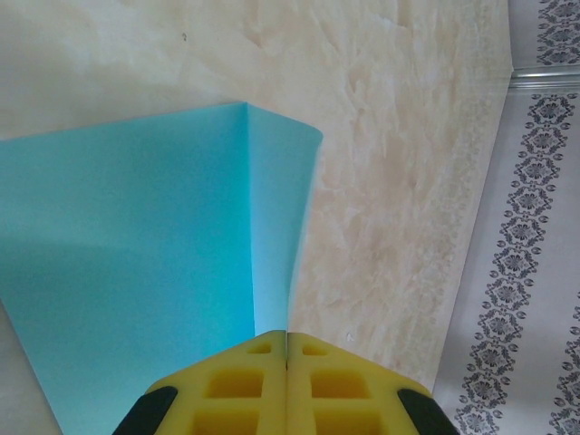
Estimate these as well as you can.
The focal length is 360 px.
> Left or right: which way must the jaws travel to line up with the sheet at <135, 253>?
Left.
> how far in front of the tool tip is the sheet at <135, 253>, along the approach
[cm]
Roughly 3.2 cm.
